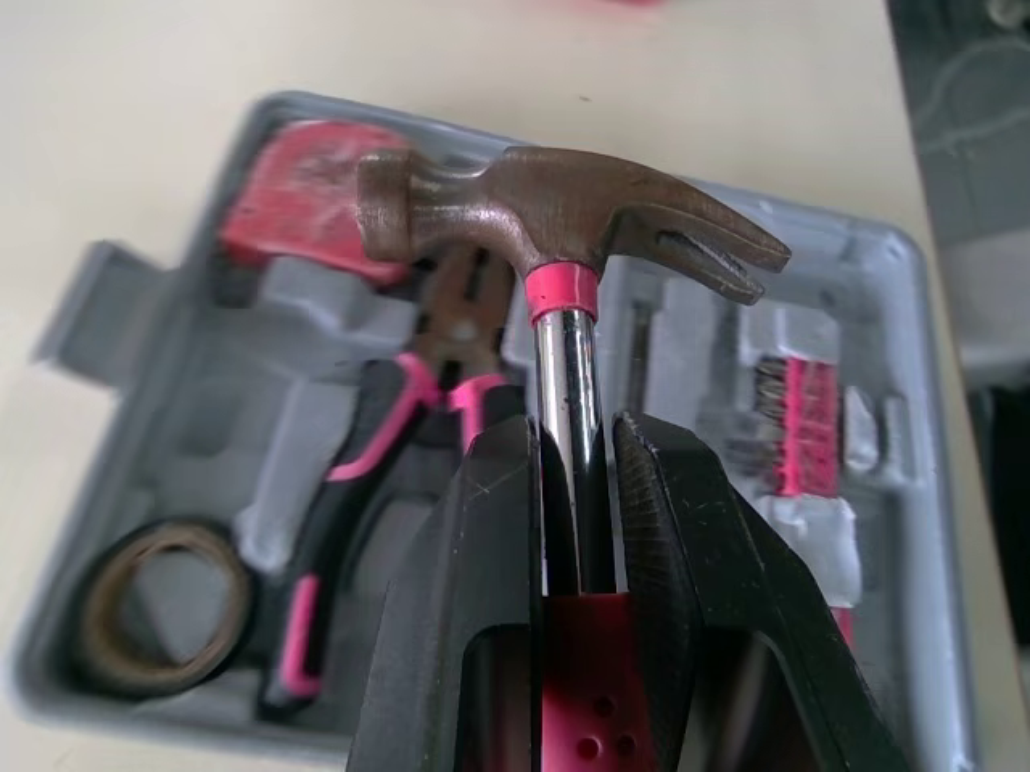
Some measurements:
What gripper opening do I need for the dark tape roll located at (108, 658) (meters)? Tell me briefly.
Looks like 0.042 m.

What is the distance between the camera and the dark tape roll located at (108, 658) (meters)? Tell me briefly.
About 0.157 m.

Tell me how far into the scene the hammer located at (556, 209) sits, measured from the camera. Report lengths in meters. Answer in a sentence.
The camera is 0.108 m from the hammer located at (556, 209).

